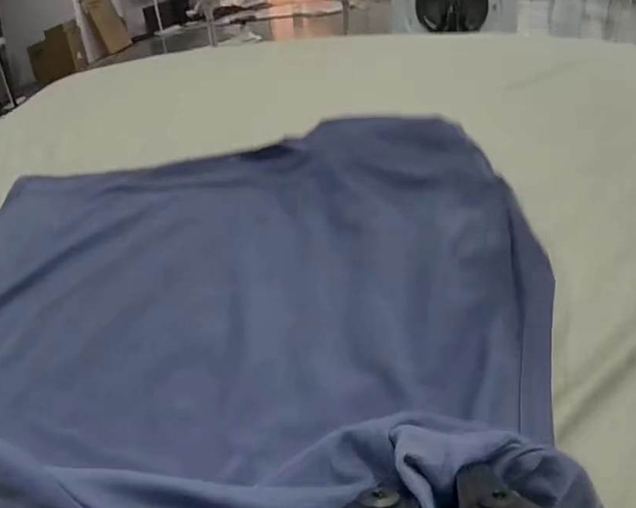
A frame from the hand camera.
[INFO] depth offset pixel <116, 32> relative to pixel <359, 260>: 4589 mm
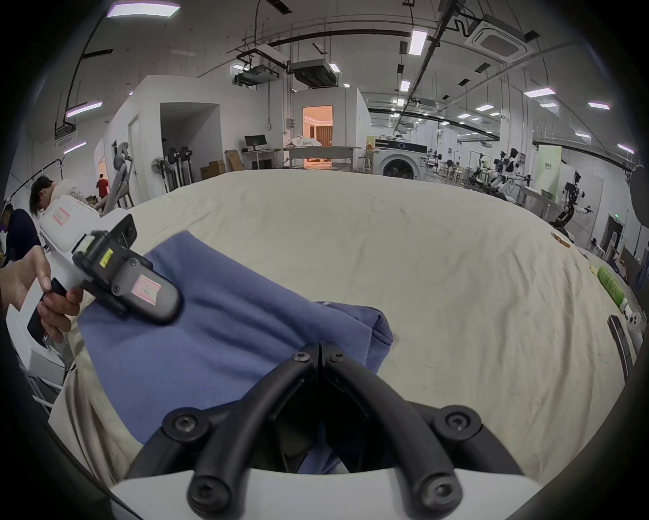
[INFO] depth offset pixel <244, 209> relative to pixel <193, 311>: 251 mm
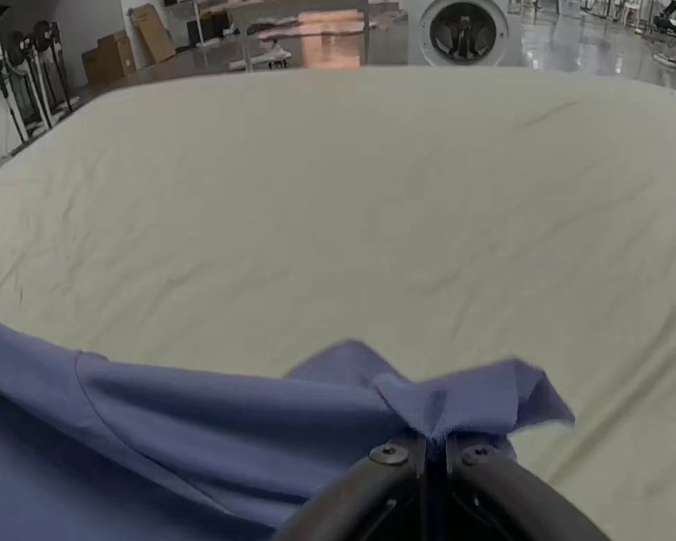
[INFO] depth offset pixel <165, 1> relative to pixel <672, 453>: 4539 mm
